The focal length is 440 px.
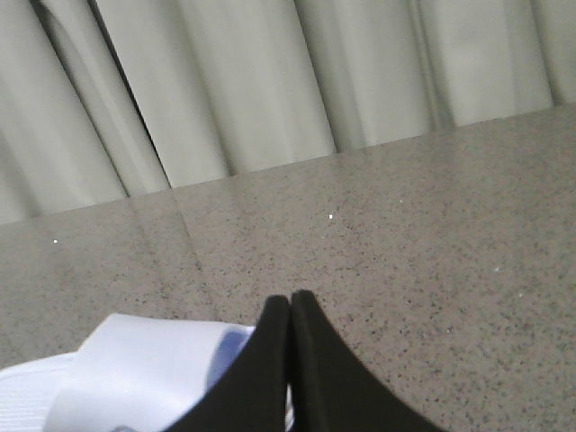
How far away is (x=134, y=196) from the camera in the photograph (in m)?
0.700

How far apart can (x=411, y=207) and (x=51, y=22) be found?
21.98 inches

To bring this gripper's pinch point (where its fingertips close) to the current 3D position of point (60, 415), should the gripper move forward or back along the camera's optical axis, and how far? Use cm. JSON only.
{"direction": "forward", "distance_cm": 10.4}

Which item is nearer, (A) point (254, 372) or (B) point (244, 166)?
(A) point (254, 372)

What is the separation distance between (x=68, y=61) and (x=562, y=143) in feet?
2.129

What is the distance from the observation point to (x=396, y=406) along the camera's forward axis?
6.6 cm

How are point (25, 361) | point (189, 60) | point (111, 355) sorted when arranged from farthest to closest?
point (189, 60) → point (25, 361) → point (111, 355)

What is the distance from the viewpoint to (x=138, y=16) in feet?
1.935

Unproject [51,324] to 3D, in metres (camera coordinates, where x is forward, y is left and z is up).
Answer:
(0.405, 0.218, -0.108)

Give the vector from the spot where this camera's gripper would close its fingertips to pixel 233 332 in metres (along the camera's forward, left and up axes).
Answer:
(0.160, 0.037, -0.048)

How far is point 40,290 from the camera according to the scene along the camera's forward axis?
0.477 meters

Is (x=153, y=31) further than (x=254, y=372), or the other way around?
(x=153, y=31)

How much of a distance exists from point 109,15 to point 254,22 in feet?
0.634

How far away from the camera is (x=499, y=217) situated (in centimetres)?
37.6

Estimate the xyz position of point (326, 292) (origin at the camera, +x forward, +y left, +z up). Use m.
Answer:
(0.342, -0.027, -0.067)

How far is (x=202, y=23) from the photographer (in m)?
0.604

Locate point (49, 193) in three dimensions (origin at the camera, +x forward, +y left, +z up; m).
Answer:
(0.731, 0.399, 0.022)

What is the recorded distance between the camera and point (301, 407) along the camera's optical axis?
80 millimetres

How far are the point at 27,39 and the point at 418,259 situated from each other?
60.4cm

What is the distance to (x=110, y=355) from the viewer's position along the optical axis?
24.3 centimetres

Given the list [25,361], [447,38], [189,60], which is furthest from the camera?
[189,60]

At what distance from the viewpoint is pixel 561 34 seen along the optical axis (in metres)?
0.562

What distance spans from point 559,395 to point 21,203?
785 mm

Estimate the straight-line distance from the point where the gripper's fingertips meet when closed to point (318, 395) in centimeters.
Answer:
4.8

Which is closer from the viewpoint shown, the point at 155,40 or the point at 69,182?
the point at 155,40

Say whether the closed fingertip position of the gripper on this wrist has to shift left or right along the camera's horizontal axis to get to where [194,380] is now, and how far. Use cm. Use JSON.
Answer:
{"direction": "left", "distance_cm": 5.1}

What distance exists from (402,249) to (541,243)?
0.100m
